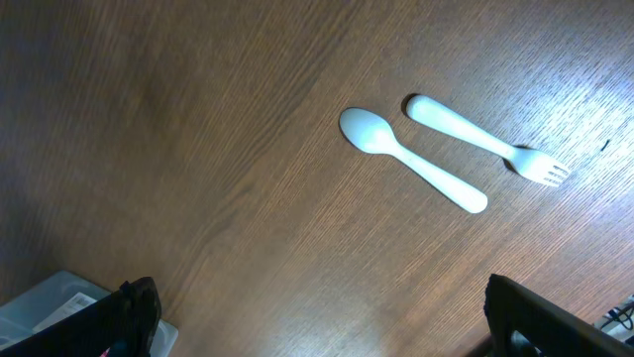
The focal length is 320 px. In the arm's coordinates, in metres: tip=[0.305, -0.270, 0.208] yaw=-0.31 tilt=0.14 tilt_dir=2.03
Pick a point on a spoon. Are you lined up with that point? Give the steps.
Spoon: pixel (367, 129)
Going straight down, the gripper lands at: (338, 140)
Gap right in the image: about 0.025 m
Gap up in the image: about 0.013 m
Image right, in the arm's axes = (cos(yaw), sin(yaw)) = (cos(-0.31), sin(-0.31)) = (0.952, -0.305)
Image up, in the arm's axes = (-sin(yaw), cos(yaw)) = (0.305, 0.952)
Move = gap right * image right + gap up * image up = 0.025 * (0.952, -0.305) + 0.013 * (0.305, 0.952) = (0.028, 0.005) m
Target = tip + move = (0.305, -0.270) + (0.028, 0.005) = (0.333, -0.265) m
Distance to move = sqrt(0.028^2 + 0.005^2) = 0.028 m
Lined up (within 0.02 m)? 0.028 >= 0.02, so no
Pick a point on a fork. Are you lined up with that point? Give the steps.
Fork: pixel (536, 165)
Going straight down, the gripper lands at: (338, 140)
Gap right in the image: about 0.173 m
Gap up in the image: about -0.014 m
Image right, in the arm's axes = (cos(yaw), sin(yaw)) = (cos(-0.31), sin(-0.31)) = (0.952, -0.305)
Image up, in the arm's axes = (-sin(yaw), cos(yaw)) = (0.305, 0.952)
Move = gap right * image right + gap up * image up = 0.173 * (0.952, -0.305) + (-0.014) * (0.305, 0.952) = (0.160, -0.066) m
Target = tip + move = (0.305, -0.270) + (0.160, -0.066) = (0.465, -0.336) m
Distance to move = sqrt(0.160^2 + (-0.066)^2) = 0.173 m
Lined up (within 0.02 m)? 0.173 >= 0.02, so no
